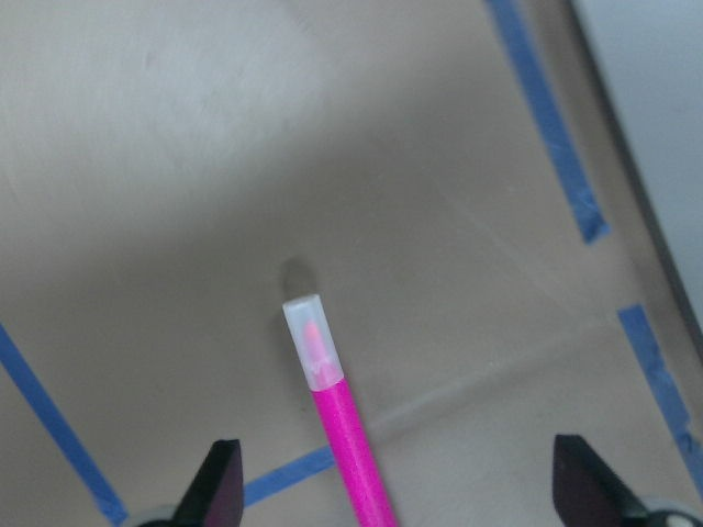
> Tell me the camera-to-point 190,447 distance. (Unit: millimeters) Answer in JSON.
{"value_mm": 230}
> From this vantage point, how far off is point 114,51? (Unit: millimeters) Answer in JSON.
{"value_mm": 202}
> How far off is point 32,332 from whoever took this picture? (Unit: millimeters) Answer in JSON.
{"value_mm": 222}
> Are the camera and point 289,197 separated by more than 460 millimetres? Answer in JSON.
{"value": false}
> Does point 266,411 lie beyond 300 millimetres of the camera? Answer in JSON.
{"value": false}
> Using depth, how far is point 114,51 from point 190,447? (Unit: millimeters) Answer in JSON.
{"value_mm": 171}
